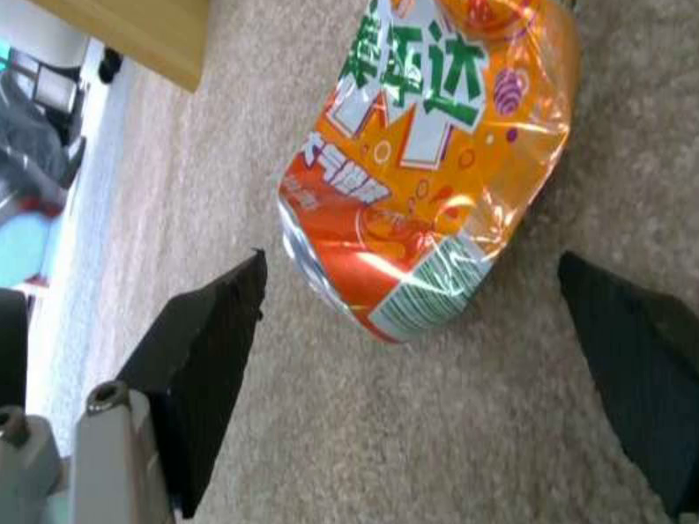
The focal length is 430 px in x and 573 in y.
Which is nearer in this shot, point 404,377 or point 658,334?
point 658,334

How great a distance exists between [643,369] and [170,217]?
0.515 meters

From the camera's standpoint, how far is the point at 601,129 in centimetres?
12.0

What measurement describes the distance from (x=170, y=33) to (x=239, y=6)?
0.430 feet

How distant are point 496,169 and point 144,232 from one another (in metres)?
0.616

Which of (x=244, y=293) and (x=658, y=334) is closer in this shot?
(x=658, y=334)

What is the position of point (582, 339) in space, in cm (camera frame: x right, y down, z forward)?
(6.3, 1.6, 11.1)

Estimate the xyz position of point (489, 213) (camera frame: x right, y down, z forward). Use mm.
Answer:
(39, -10, 117)

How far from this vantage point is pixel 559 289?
12.2 cm

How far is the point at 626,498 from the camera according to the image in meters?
0.098

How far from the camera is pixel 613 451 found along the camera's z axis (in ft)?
0.337

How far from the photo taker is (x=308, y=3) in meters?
0.308

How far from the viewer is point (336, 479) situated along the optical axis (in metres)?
0.187

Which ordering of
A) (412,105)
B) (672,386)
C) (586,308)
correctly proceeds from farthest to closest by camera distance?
(412,105) → (586,308) → (672,386)

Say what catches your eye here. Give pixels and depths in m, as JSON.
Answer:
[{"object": "crushed can", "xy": [426, 165], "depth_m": 0.136}]

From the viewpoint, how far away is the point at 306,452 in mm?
210

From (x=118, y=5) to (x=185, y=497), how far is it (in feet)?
1.737

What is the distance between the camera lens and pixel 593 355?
106 mm
